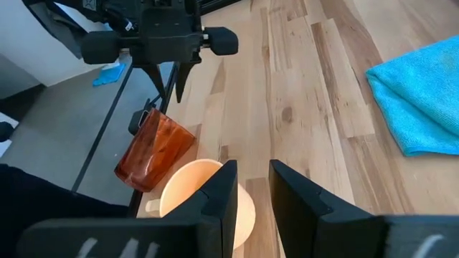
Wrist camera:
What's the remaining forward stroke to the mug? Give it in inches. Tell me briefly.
Still 5.3 in.
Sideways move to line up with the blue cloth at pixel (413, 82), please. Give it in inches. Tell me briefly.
Just about 8.8 in to the right.
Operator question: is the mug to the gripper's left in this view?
yes
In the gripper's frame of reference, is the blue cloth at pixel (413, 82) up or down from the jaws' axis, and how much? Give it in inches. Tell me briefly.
Should be 0.4 in up.
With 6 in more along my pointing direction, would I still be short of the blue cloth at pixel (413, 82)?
yes
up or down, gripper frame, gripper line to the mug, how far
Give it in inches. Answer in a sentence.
Moving 3.5 in down aligns it.
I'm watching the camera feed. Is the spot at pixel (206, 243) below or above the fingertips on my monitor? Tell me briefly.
In the frame, the spot at pixel (206, 243) is below the fingertips.
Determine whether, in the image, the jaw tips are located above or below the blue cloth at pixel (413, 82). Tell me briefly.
The jaw tips appear below the blue cloth at pixel (413, 82) in the image.
